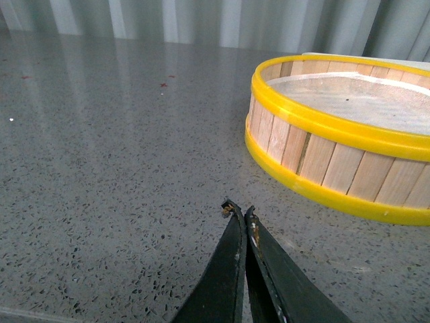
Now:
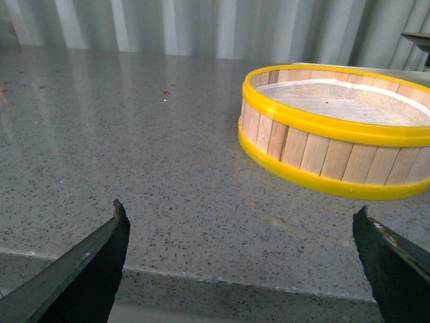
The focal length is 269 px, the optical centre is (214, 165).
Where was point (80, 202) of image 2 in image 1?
[51, 226]
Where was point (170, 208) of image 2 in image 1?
[163, 237]
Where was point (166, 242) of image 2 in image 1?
[155, 287]
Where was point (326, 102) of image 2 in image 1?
[347, 99]
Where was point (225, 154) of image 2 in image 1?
[230, 161]
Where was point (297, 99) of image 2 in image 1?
[313, 96]
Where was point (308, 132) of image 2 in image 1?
[336, 142]
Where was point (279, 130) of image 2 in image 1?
[298, 138]
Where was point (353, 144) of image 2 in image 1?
[394, 159]
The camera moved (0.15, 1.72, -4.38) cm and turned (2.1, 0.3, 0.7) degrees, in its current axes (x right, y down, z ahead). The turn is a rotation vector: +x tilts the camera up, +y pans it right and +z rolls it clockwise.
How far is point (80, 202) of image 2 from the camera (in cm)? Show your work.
Match in image 1: (51, 226)
Lens distortion: small
Without the rotation = (51, 226) rotated by (-2.1, -0.3, -0.7) degrees = (48, 239)
Shift in y = 239 − 202 = 37 px
Pixels from centre = 239 − 165 = 74 px
Depth = (focal length × move down − pixels from centre × move ahead) / shift = (269 × 1.72 − 74 × (-4.38)) / 37 = (462.68 − (-324.12)) / 37 = 786.8 / 37 = 21.3 cm
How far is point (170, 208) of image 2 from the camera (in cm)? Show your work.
Match in image 1: (163, 237)
Lens distortion: small
Without the rotation = (163, 237) rotated by (-2.1, -0.3, -0.7) degrees = (162, 248)
Shift in y = 248 − 208 = 40 px
Pixels from centre = 248 − 165 = 83 px
Depth = (focal length × move down − pixels from centre × move ahead) / shift = (269 × 1.72 − 83 × (-4.38)) / 40 = (462.68 − (-363.54)) / 40 = 826.22 / 40 = 20.7 cm
